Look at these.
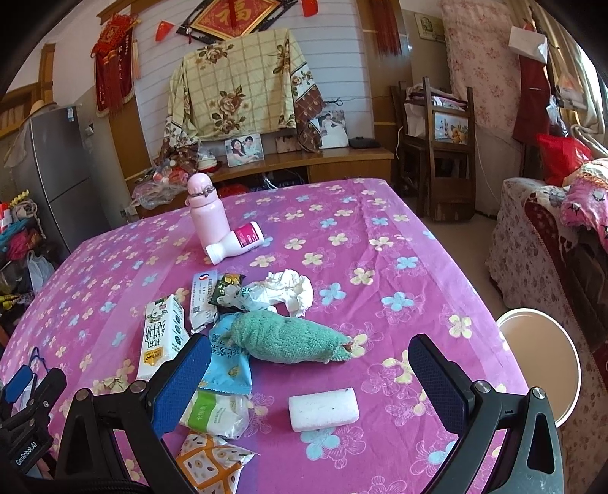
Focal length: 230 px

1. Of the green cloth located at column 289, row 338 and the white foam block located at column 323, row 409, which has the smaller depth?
Going with the white foam block.
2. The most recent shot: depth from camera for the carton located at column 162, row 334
Estimated at 21.7 cm.
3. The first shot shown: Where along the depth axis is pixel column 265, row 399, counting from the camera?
The camera is 21.7 cm from pixel column 265, row 399.
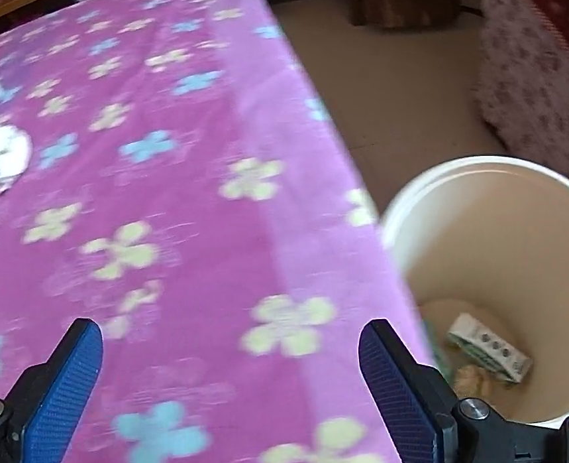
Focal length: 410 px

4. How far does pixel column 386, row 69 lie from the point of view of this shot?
114.5 cm, roughly.
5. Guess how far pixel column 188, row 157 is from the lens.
Its depth is about 28.5 cm.
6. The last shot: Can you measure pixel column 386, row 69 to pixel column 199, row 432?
About 118.8 cm apart.
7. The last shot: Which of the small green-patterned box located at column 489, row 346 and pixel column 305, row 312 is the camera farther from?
The small green-patterned box located at column 489, row 346 is the more distant one.
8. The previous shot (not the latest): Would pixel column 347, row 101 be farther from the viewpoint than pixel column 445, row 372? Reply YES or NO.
YES
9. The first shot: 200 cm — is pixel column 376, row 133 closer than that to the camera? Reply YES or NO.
YES
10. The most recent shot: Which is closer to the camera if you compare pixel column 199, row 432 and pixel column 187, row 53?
Going with pixel column 199, row 432.
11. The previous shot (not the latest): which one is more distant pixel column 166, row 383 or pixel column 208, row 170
Pixel column 208, row 170 is deeper.
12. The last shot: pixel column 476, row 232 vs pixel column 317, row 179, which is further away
My answer is pixel column 476, row 232.
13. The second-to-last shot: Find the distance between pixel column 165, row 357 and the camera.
About 19.4 cm.
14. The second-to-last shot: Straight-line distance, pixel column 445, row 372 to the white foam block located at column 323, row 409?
Approximately 12.8 cm.
